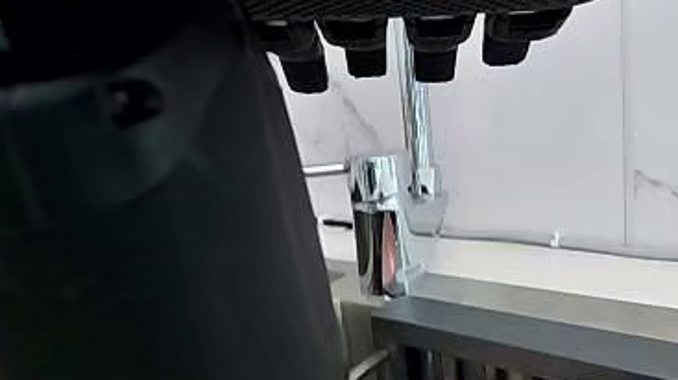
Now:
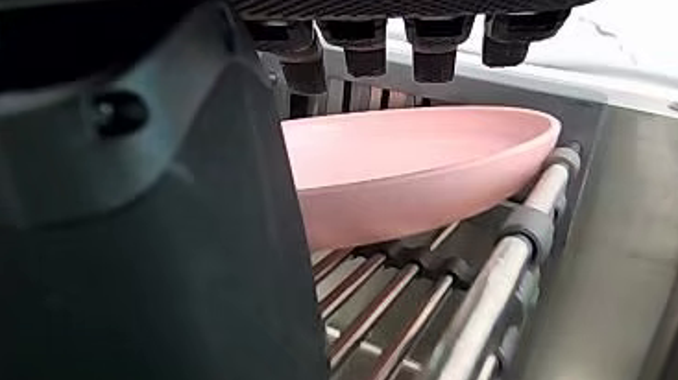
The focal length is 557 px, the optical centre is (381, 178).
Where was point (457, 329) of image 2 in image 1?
out of view
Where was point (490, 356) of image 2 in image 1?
out of view
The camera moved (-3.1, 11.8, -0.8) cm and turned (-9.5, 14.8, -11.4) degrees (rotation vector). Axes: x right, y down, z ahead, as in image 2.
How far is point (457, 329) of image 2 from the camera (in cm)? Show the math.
In image 1: out of view, so can't triangulate
Estimated depth ≈ 12.0 cm
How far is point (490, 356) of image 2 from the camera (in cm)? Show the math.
In image 1: out of view, so can't triangulate
Estimated depth ≈ 11.9 cm
